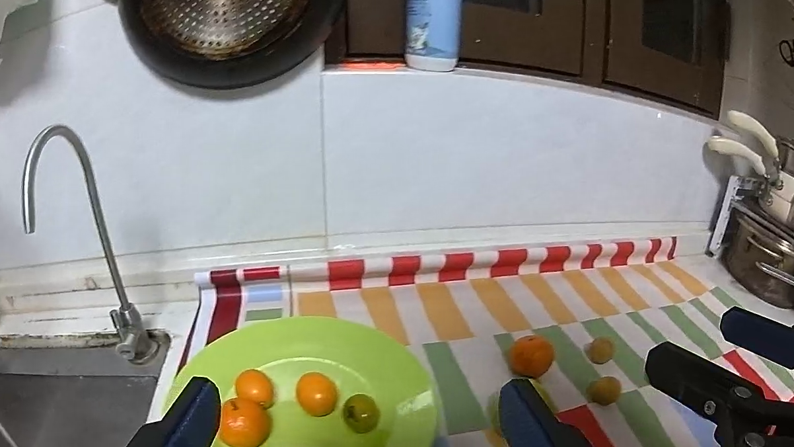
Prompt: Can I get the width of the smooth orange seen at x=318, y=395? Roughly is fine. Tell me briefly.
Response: The smooth orange seen at x=318, y=395 measures 3 cm across.

